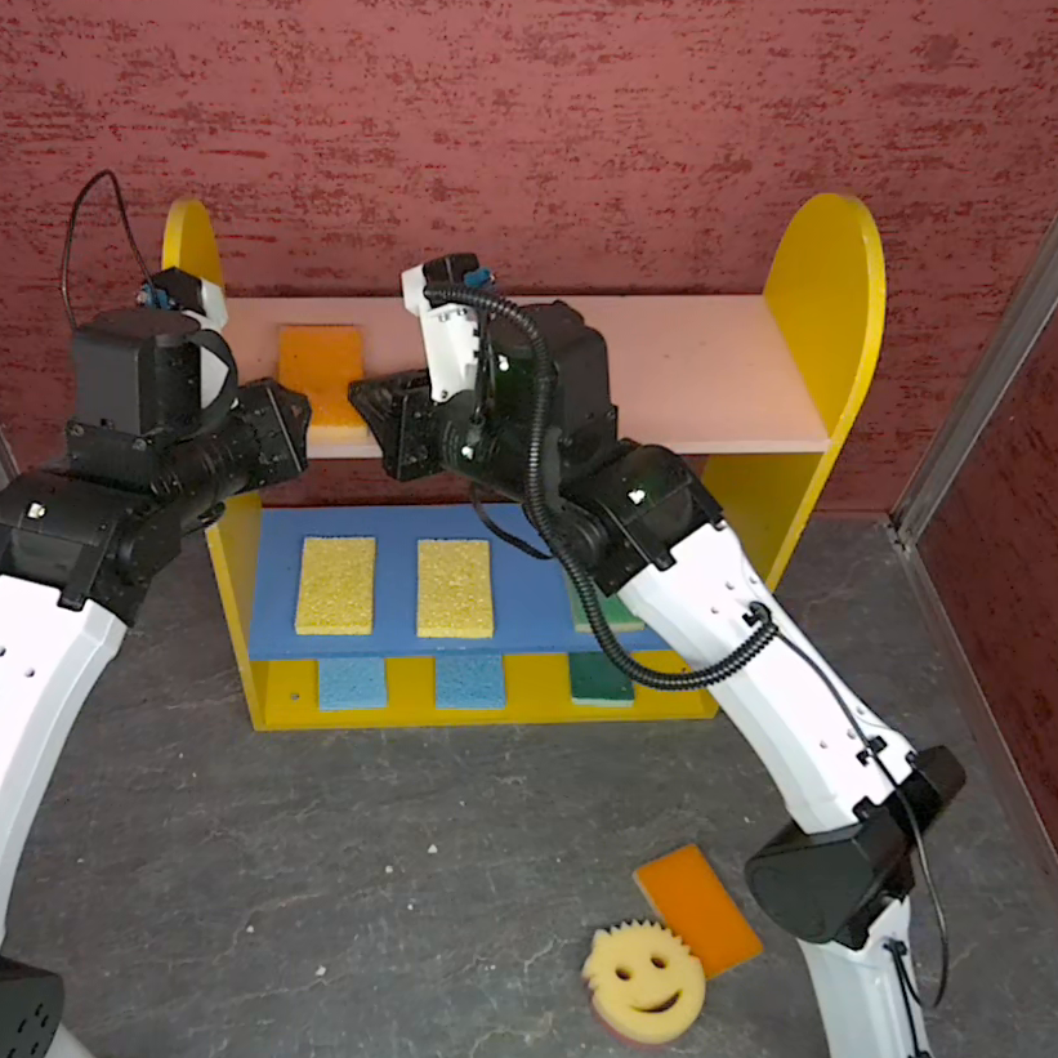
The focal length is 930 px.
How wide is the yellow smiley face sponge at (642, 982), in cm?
10.8
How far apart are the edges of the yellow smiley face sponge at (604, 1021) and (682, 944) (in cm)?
9.7
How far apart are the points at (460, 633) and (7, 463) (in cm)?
66.1
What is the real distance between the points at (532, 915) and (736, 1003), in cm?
19.7
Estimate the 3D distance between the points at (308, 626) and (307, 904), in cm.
26.9
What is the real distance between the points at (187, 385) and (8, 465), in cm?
80.0
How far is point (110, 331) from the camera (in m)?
0.484
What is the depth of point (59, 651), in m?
0.450
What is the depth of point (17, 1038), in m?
0.462
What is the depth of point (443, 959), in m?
0.869
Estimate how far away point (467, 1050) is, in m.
0.819
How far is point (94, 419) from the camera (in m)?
0.495
